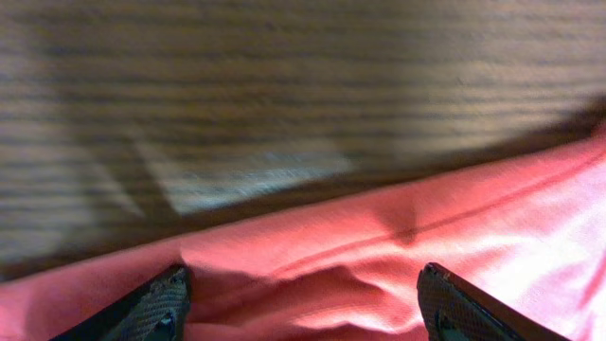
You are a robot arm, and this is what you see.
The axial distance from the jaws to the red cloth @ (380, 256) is 1.7 cm.
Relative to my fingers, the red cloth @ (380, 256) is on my right.
